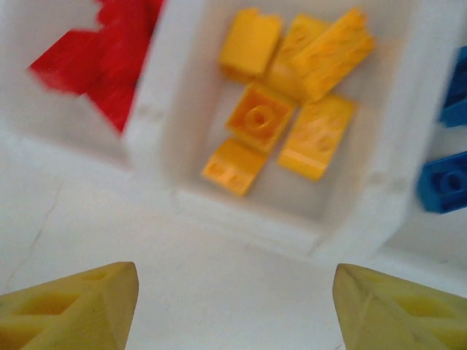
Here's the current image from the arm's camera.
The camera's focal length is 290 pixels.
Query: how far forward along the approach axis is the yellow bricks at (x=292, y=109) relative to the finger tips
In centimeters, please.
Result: 10.1 centimeters
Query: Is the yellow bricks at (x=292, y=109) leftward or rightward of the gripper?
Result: right
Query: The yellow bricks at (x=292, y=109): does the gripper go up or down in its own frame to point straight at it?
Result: up
